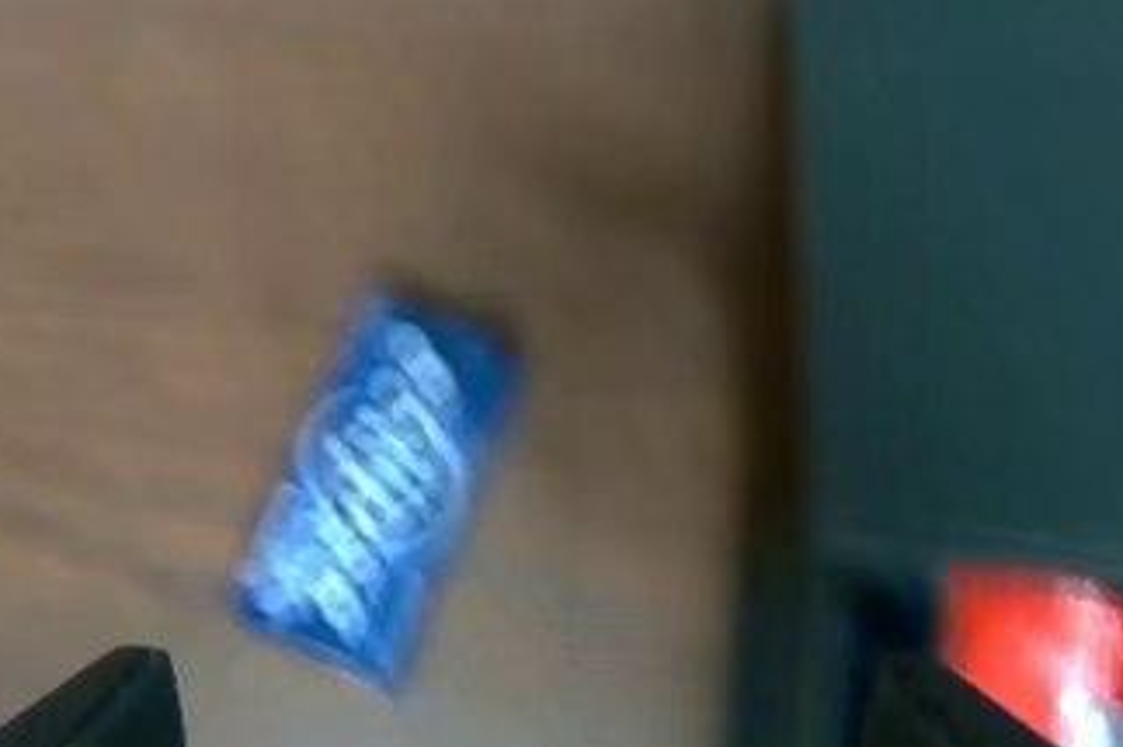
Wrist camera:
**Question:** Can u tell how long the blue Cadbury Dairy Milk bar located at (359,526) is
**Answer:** 3.1 inches

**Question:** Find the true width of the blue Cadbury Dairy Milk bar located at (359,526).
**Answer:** 1.6 inches

